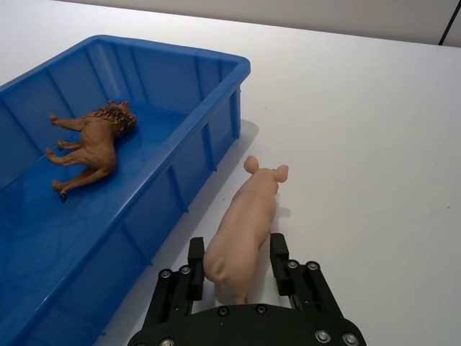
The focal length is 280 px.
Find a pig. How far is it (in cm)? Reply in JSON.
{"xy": [231, 257], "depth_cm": 15.3}
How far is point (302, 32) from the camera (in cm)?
43.2
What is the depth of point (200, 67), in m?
0.253
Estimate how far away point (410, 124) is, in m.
0.277
